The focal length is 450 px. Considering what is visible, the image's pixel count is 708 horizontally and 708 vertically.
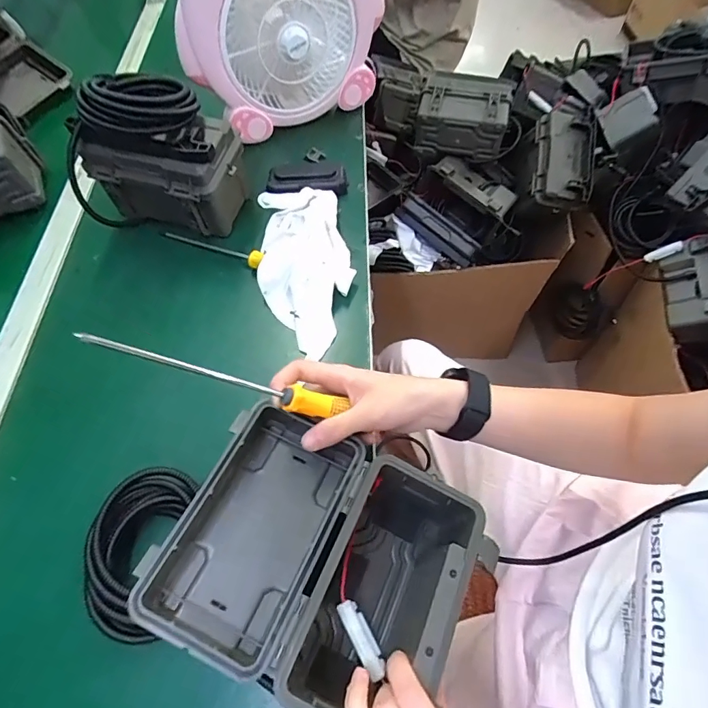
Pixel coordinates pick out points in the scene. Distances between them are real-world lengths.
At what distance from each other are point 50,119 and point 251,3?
0.34 m

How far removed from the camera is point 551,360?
1169mm

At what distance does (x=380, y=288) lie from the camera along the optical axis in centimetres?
86.5

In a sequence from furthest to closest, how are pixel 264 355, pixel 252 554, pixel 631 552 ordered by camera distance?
pixel 264 355, pixel 631 552, pixel 252 554

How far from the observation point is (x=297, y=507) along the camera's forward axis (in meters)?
0.36

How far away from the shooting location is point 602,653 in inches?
14.30

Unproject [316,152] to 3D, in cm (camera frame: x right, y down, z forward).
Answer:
(-5.4, -29.0, 64.4)

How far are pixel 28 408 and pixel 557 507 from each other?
592 millimetres

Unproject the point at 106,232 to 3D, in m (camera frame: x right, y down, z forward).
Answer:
(-0.326, -0.160, 0.589)

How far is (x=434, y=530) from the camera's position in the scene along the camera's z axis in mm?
406

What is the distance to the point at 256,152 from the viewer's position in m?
0.64

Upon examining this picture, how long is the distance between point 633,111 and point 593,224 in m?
0.21

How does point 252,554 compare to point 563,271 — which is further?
point 563,271

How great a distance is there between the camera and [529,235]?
2.828 feet

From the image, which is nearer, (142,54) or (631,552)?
(631,552)

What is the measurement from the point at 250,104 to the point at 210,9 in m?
0.11

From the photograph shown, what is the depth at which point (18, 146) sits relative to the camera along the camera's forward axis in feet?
1.99

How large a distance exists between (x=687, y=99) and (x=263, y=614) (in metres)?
1.04

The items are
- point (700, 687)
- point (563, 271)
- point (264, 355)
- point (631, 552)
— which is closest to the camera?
point (700, 687)

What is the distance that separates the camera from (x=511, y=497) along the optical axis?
56.1cm

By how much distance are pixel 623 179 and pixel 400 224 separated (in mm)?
425

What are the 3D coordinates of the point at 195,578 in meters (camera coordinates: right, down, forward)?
(-0.116, 0.164, 0.326)

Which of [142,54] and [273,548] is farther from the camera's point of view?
[142,54]
